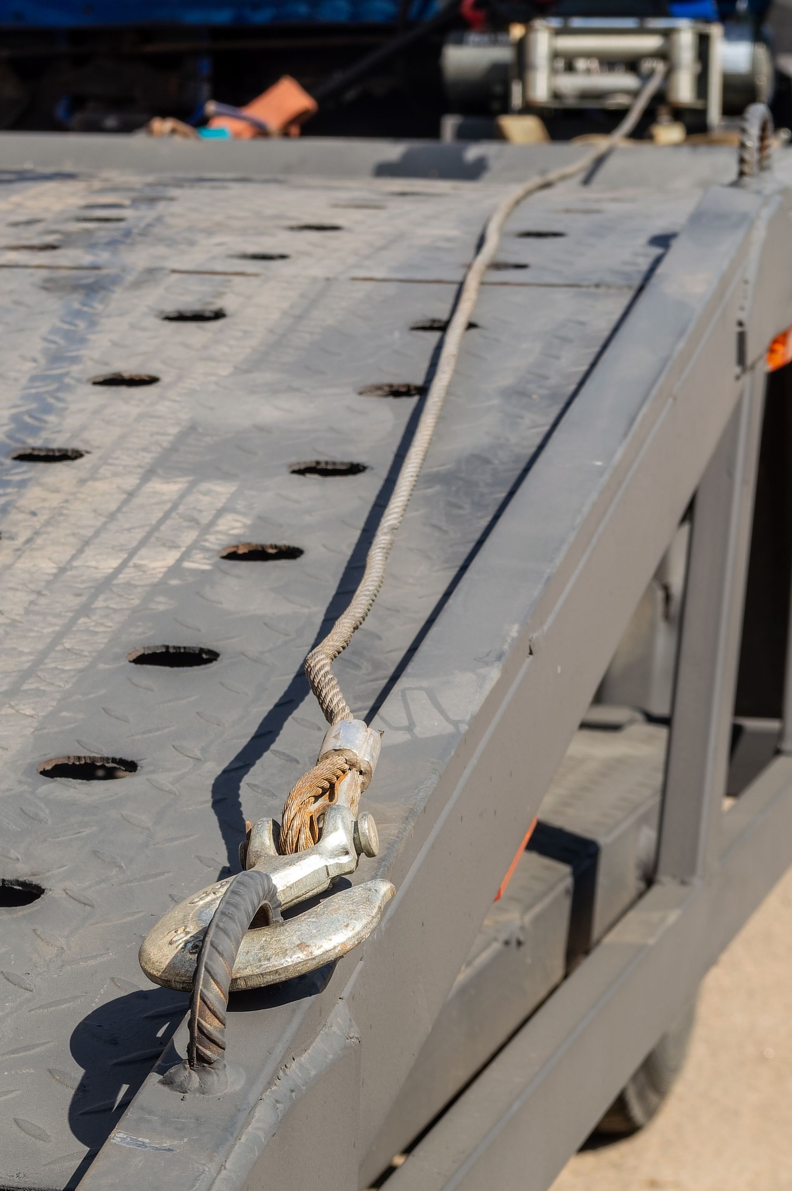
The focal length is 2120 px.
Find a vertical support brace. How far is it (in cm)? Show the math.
Pixel: (711, 647)
Edges: (682, 879), (757, 368)
Size in the image = √((757 − 682)² + (879 − 368)²) = 516 px
Actual size ≈ 49.3 cm
Depth = focal length × actual size ÷ size in the image = 2120 × 49.3 ÷ 516 = 202.6 cm
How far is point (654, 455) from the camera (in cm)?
164.9
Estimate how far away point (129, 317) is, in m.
1.955
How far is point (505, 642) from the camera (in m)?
1.372
